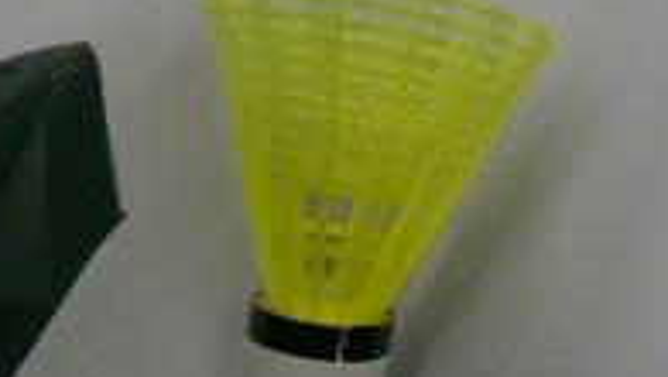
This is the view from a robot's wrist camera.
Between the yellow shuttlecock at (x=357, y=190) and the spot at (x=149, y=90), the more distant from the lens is the spot at (x=149, y=90).
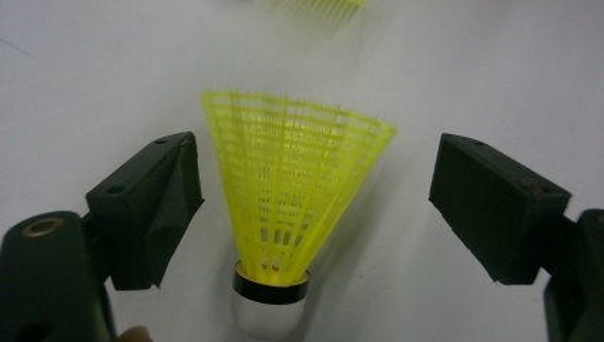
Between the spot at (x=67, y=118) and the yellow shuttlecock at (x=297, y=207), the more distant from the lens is the spot at (x=67, y=118).
